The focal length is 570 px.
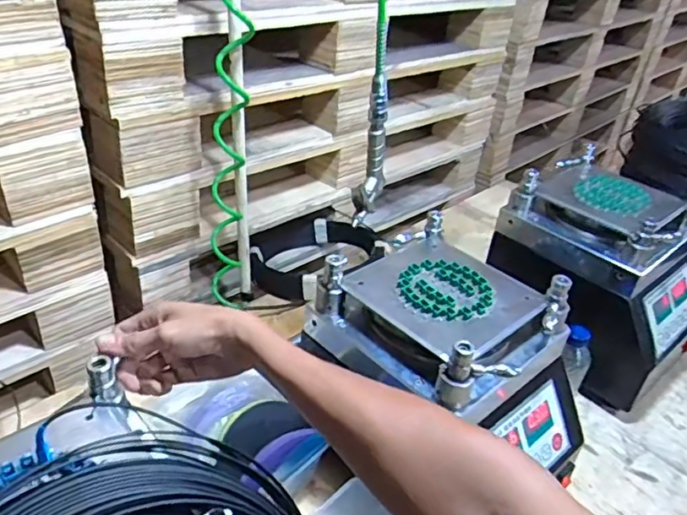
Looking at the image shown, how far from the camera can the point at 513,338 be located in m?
0.630

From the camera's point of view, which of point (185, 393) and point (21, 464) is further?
point (185, 393)

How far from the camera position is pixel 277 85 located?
987mm

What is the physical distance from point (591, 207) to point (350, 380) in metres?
0.584

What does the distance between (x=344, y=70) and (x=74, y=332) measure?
664mm

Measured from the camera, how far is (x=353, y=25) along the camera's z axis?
3.297ft

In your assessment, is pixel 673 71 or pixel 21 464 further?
pixel 673 71

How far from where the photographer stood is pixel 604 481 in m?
0.776

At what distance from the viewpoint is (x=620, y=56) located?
6.393 feet

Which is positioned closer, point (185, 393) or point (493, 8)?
point (185, 393)

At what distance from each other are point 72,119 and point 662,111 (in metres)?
0.986

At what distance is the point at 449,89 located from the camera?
1440mm

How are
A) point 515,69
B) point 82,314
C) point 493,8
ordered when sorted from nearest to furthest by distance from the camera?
point 82,314, point 493,8, point 515,69

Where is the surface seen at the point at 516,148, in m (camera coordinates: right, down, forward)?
(0.562, -0.356, 1.884)

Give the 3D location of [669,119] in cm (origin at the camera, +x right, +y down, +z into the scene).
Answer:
(59.9, -25.4, 107.9)

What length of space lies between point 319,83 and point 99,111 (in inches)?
16.13

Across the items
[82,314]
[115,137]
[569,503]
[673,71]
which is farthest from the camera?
[673,71]

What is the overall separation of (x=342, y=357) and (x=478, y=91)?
101.3cm

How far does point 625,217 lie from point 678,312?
0.543 ft

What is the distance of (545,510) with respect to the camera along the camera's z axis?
320 mm

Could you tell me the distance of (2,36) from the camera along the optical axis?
672 millimetres

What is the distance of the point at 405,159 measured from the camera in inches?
60.40

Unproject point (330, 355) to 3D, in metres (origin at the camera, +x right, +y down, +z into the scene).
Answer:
(-0.015, 0.114, 0.662)
